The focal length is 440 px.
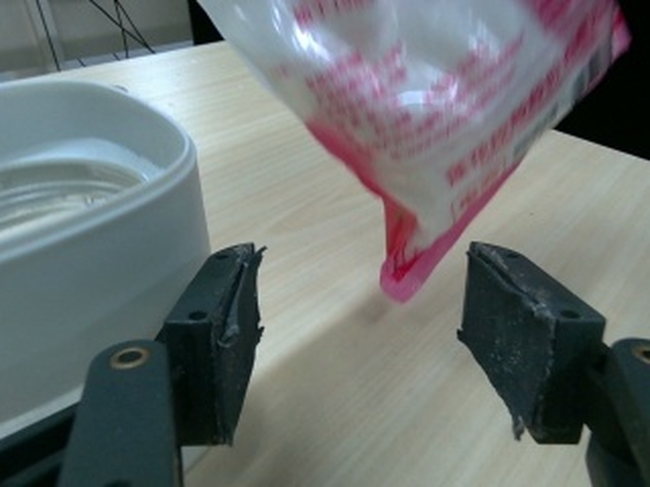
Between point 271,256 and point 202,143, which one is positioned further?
point 202,143

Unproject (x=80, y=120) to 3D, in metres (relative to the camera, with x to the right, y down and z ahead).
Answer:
(-0.069, -0.035, 0.123)

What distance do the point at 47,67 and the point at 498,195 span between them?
1625 millimetres

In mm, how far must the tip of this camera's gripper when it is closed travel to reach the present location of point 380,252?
125

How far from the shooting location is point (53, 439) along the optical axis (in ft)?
0.20

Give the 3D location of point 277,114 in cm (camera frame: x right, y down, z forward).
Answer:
(-4.1, -11.0, 37.8)

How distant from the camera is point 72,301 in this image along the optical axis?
7.9 cm

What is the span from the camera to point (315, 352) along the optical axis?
0.596 feet

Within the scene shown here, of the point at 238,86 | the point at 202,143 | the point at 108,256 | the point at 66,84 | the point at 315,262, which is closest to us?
the point at 108,256

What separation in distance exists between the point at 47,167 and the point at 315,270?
4.98 inches

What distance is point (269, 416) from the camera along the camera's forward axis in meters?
0.16

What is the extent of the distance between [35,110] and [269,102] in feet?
0.97

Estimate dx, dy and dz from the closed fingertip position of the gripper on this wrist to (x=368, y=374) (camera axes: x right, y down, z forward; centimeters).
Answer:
(0.7, 4.5, 6.2)

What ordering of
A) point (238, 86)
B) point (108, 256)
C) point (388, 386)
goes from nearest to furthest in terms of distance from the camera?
point (108, 256) < point (388, 386) < point (238, 86)

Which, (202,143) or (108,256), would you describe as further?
(202,143)

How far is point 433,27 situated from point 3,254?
116 millimetres

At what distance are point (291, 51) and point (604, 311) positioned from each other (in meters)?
0.19

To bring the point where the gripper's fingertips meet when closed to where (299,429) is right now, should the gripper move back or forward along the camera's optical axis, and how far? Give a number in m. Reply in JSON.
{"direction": "forward", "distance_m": 0.041}

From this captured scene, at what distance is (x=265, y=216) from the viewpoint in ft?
0.84

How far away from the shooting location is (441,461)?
5.88 inches

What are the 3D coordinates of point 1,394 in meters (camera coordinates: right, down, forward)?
(-0.058, 0.027, 0.079)

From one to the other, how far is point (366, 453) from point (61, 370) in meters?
0.10

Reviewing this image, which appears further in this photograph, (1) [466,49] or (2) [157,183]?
(1) [466,49]

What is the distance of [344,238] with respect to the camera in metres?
0.24

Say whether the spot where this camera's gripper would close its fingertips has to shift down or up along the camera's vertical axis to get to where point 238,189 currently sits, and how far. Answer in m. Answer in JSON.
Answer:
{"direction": "up", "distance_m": 0.041}

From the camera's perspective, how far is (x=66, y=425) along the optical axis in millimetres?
62

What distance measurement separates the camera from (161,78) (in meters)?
0.43
